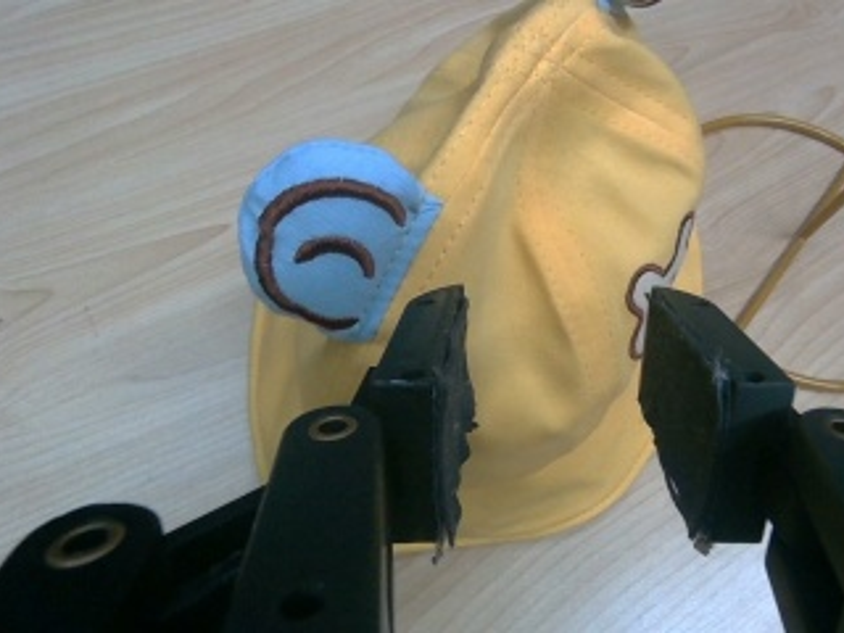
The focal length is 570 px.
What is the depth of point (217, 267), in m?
0.243
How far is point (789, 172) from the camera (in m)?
0.309
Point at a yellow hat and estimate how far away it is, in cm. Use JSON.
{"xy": [534, 162], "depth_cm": 15.5}
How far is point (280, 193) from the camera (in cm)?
11.2
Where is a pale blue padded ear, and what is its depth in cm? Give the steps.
Pixel: (338, 212)
Opposite edges: (285, 312), (372, 146)
Size in the image = √((372 - 285)² + (312 - 146)²) = 187 px
Physical size ≈ 4.1 cm
Distance = focal length × physical size / size in the image = 570 × 4.1 / 187 = 12.5 cm
